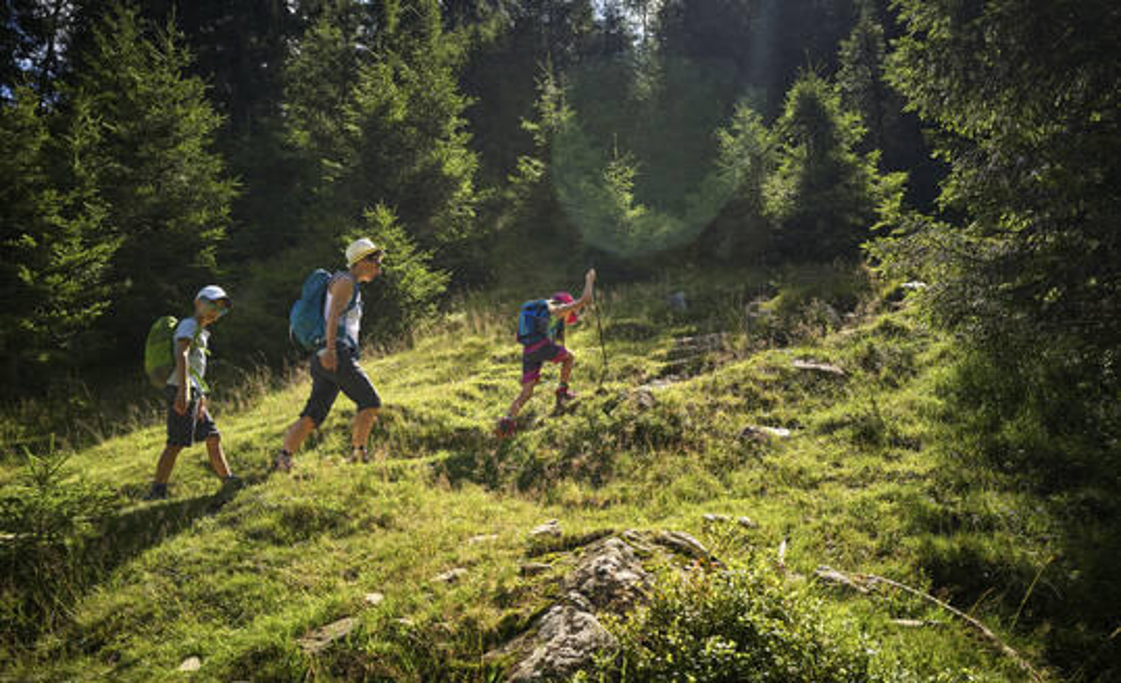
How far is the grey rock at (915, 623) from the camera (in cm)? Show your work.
Edges: (891, 622), (940, 624)
Physical span ≈ 33.7 cm
Span in pixels = √((940 - 891)² + (624 - 622)²) = 49 px
Focal length ≈ 500 px
Depth = focal length · physical span / span in pixels = 500 · 33.7 / 49 = 343.9 cm
